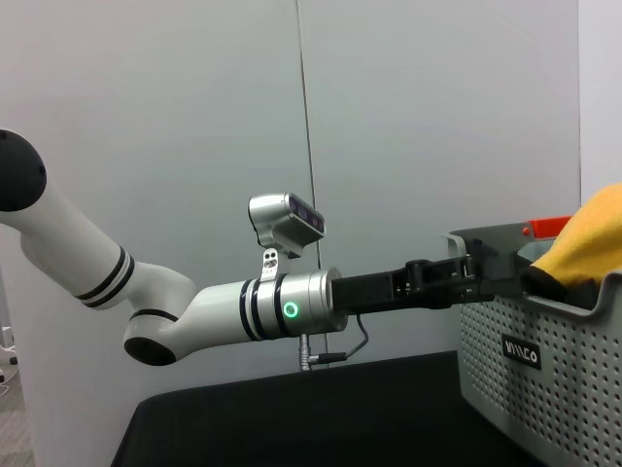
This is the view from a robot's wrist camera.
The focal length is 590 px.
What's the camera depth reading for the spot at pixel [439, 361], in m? That's 0.863 meters.
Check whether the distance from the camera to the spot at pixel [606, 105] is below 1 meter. Yep.
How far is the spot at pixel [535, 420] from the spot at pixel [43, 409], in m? roughly 0.634 meters
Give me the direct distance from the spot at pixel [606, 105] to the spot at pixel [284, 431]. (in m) 0.626 meters or so.
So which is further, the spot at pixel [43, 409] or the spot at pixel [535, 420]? The spot at pixel [43, 409] is the more distant one.
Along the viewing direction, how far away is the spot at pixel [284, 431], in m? That's 0.678 meters.
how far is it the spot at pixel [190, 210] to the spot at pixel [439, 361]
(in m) That's roughly 0.420 meters.
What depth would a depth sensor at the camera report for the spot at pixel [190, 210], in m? About 0.819 meters from the camera.
